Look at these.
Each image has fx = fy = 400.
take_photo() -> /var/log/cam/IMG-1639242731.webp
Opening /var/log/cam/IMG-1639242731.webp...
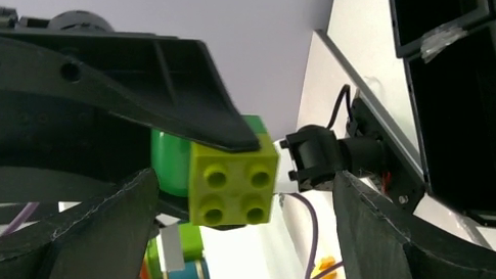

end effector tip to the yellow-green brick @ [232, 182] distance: 0.2 in.
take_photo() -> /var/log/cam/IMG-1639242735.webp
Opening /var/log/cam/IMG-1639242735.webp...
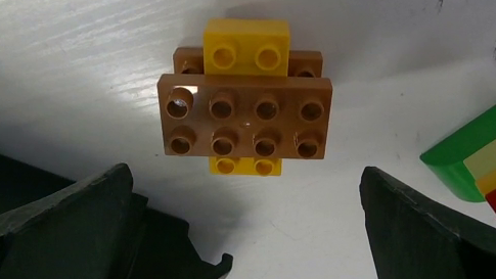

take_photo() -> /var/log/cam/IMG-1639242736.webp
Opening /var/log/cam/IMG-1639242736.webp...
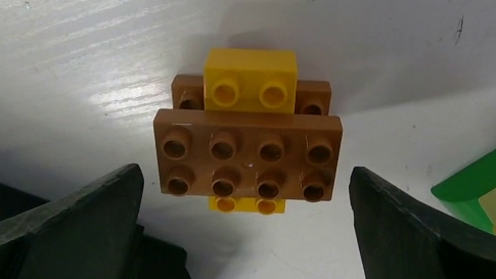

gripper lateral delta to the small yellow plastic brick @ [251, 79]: Right by 0.1 in.
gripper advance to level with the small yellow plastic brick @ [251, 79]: 0.6 in.
